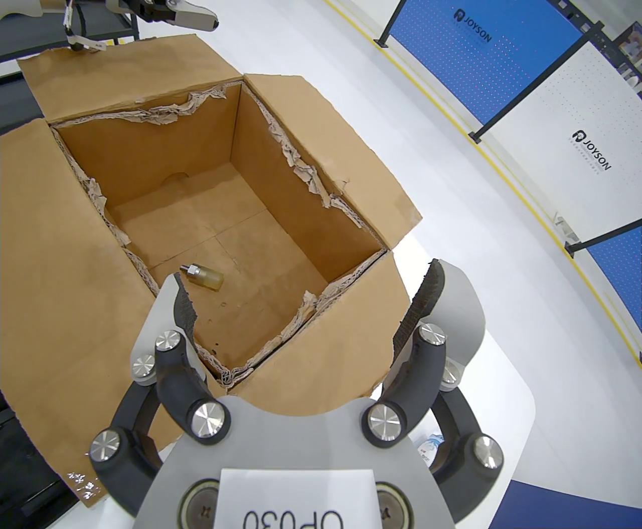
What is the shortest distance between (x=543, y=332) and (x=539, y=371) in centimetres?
30.6

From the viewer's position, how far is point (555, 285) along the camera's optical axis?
1.824 meters

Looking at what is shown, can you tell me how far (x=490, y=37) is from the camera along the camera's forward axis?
5.778ft

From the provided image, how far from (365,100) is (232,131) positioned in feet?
6.171

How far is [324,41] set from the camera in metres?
1.973

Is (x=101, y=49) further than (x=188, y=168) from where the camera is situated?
No

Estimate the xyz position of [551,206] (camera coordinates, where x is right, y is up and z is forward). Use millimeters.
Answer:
(2330, 532, 2072)

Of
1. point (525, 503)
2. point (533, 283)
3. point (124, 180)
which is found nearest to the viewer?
point (124, 180)

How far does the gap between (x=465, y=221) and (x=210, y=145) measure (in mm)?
1856

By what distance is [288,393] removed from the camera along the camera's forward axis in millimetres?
215

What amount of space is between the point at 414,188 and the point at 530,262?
1.184 meters

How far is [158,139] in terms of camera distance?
315 mm

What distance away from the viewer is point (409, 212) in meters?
0.334

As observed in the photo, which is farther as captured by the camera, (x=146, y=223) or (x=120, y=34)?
(x=120, y=34)

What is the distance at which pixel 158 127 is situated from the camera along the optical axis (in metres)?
0.301

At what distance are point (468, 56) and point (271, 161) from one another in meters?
2.747

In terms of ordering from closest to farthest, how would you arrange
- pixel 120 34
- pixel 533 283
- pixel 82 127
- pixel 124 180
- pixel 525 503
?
pixel 82 127
pixel 124 180
pixel 525 503
pixel 120 34
pixel 533 283

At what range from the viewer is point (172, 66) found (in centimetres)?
29.0

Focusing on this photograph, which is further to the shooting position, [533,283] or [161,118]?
[533,283]

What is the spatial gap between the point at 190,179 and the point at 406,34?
116.85 inches

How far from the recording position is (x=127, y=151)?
0.301m

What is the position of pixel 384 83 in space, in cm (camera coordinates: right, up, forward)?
(70.5, 156.7, 202.1)

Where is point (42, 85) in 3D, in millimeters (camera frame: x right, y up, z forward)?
(-271, 186, 230)
